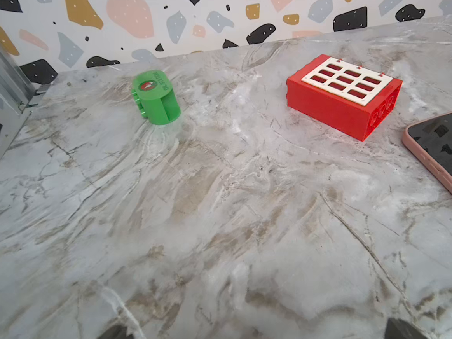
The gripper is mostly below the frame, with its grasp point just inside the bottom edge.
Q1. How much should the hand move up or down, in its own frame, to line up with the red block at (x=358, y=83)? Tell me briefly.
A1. You need 2.3 inches up.

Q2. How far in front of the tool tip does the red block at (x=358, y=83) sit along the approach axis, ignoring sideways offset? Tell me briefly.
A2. Roughly 8.3 inches ahead of the tips.

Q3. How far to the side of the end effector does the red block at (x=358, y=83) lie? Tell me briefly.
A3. From here, 3.9 inches right.

